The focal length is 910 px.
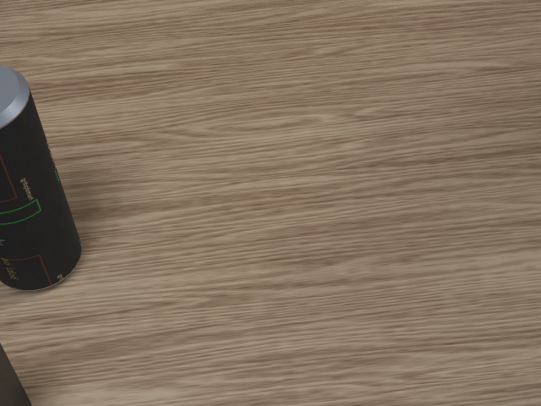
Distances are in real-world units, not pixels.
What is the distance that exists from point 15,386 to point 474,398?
0.235 m

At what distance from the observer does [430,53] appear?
25.72 inches

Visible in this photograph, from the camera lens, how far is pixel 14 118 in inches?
17.31

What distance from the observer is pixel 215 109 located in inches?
24.65

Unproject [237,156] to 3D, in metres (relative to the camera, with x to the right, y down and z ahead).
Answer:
(-0.022, -0.030, 0.595)

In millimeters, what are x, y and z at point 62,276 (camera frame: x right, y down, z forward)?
(-121, 43, 529)

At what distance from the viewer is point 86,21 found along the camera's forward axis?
2.292 ft

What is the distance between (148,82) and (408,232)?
0.224 m

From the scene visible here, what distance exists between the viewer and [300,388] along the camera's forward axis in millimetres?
480

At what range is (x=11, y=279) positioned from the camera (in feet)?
1.708

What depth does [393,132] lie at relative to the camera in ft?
1.977

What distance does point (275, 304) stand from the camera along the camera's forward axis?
0.516 metres

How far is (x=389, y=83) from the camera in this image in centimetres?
63.5

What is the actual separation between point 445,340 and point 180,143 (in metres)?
0.223

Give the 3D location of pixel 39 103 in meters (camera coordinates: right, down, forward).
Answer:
(-0.163, -0.070, 0.639)
